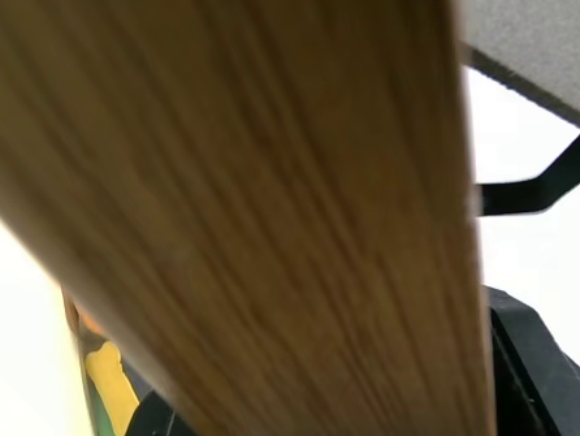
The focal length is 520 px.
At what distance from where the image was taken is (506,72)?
6.4 cm

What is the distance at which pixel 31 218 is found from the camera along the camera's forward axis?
0.132 feet

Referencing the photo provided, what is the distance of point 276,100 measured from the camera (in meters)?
0.04

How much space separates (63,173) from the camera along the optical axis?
39 millimetres

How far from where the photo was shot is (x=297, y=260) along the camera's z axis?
4.3 cm

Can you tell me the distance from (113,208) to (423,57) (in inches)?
1.03

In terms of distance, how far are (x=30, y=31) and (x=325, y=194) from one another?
2.4 cm

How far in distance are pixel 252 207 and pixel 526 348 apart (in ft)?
0.14

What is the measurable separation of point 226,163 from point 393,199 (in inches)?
0.55

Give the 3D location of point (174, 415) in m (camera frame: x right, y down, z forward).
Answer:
(-0.015, 0.026, 0.065)

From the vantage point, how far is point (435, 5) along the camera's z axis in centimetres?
3.8

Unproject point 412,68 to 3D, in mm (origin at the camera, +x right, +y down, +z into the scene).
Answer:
(9, -11, 39)

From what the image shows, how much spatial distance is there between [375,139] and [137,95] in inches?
0.71

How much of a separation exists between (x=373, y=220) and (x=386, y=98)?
0.01 m

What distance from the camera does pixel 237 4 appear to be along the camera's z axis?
1.40 inches

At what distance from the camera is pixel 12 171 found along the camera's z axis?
0.04 metres

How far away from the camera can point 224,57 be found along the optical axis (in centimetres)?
3.7

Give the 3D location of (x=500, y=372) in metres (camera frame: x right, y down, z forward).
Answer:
(0.026, 0.019, 0.063)
